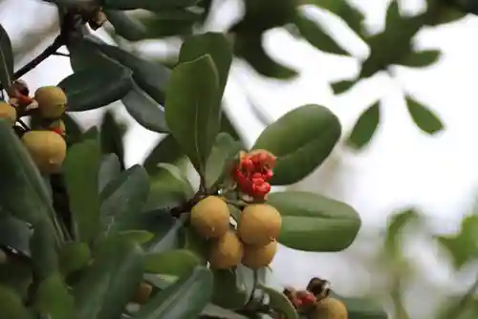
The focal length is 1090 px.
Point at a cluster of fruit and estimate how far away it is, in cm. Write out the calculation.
Location: (237, 238)
Opposite edges: (190, 218), (276, 245)
Span in the image = sqrt((276 - 190)^2 + (245 - 218)^2) = 90 px
Real span ≈ 2.6 cm
Distance from the camera = focal length * real span / span in the image = 1090 * 2.6 / 90 = 31.5 cm
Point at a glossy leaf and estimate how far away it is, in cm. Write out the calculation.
Location: (194, 108)
Opposite edges: (194, 60), (201, 174)
Span in the image = sqrt((201 - 194)^2 + (174 - 60)^2) = 114 px
Real span ≈ 3.3 cm
Distance from the camera = focal length * real span / span in the image = 1090 * 3.3 / 114 = 31.6 cm
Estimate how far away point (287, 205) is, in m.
0.34
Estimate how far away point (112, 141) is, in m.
0.42
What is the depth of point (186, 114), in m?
0.31
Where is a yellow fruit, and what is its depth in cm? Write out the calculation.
Location: (45, 150)
Opposite edges: (30, 131), (60, 167)
Span in the image = sqrt((60 - 30)^2 + (167 - 131)^2) = 47 px
Real span ≈ 1.3 cm
Distance from the camera = focal length * real span / span in the image = 1090 * 1.3 / 47 = 30.1 cm
